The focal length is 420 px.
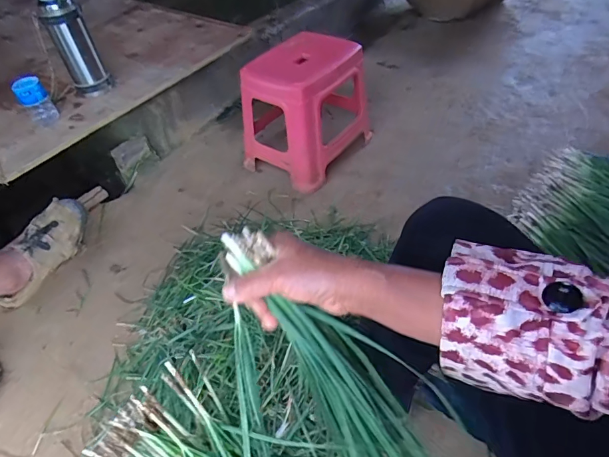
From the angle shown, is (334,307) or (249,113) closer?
(334,307)

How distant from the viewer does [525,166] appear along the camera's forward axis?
49.55 inches

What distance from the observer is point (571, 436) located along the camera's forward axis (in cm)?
38.4

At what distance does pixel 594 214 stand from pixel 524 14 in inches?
71.82

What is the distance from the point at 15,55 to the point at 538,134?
6.095ft

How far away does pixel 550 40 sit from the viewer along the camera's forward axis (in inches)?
72.29

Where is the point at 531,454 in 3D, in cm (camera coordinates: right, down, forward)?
(21.6, 21.5, 40.1)

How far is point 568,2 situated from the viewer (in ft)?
7.18

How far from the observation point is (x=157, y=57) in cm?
137.9

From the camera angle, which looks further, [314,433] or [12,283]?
[12,283]

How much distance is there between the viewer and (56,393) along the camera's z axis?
0.84 meters

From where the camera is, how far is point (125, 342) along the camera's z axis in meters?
0.92

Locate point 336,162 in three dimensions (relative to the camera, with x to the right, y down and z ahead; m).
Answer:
(0.098, -0.202, 1.284)

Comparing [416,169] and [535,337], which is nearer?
[535,337]

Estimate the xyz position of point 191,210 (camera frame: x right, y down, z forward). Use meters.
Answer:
(-0.324, -0.050, 1.204)

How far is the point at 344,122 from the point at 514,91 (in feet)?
2.21

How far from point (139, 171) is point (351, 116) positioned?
75.1 cm

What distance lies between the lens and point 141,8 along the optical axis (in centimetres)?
174.0

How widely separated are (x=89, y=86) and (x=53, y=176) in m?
0.74

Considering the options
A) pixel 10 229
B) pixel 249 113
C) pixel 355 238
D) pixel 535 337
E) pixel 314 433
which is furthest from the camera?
pixel 10 229

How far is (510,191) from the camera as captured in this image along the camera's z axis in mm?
1225

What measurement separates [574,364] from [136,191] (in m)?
1.27

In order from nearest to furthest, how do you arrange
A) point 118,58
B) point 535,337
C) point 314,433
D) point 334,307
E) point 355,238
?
point 535,337
point 334,307
point 314,433
point 355,238
point 118,58
